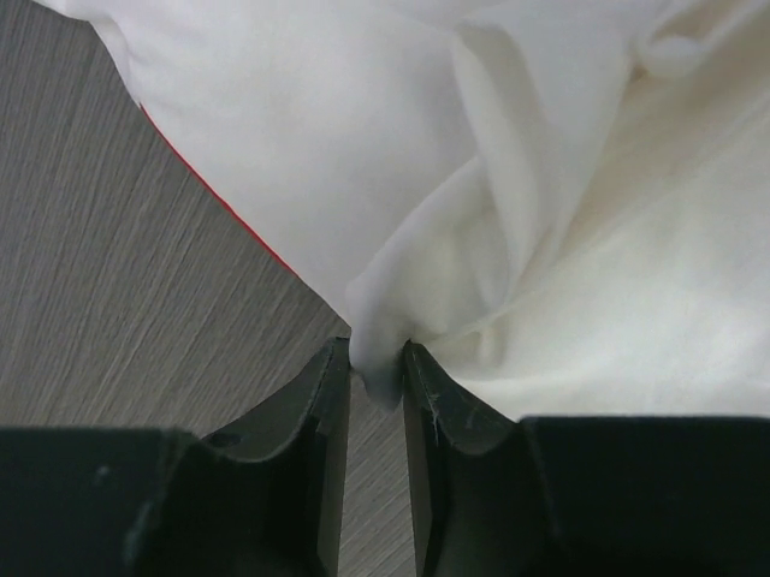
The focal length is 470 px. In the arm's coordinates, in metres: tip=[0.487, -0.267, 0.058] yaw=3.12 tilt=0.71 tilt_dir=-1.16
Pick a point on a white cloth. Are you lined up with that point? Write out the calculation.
White cloth: pixel (551, 221)
Spot straight below the gripper: (375, 348)
Gap right in the image ≈ 0.049 m
Gap up in the image ≈ 0.040 m
Image right, in the arm's axes = (cos(yaw), sin(yaw)) = (cos(3.12), sin(3.12)) = (-1.000, 0.022)
Image up, in the arm's axes = (-sin(yaw), cos(yaw)) = (-0.022, -1.000)
Move = gap right * image right + gap up * image up = 0.049 * (-1.000, 0.022) + 0.040 * (-0.022, -1.000) = (-0.050, -0.039) m
Target = tip + move = (0.487, -0.267) + (-0.050, -0.039) = (0.437, -0.306) m
Length of the move = sqrt((-0.050)^2 + (-0.039)^2) = 0.063 m
Lined up (within 0.02 m)? 0.063 >= 0.02, so no
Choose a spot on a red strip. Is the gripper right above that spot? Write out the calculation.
Red strip: pixel (205, 185)
Spot straight below the gripper: (375, 348)
Gap right in the image ≈ -0.084 m
Gap up in the image ≈ 0.049 m
Image right, in the arm's axes = (cos(yaw), sin(yaw)) = (cos(3.12), sin(3.12)) = (-1.000, 0.022)
Image up, in the arm's axes = (-sin(yaw), cos(yaw)) = (-0.022, -1.000)
Move = gap right * image right + gap up * image up = -0.084 * (-1.000, 0.022) + 0.049 * (-0.022, -1.000) = (0.083, -0.051) m
Target = tip + move = (0.487, -0.267) + (0.083, -0.051) = (0.570, -0.318) m
Length of the move = sqrt(0.083^2 + (-0.051)^2) = 0.097 m
Lined up (within 0.02 m)? 0.097 >= 0.02, so no
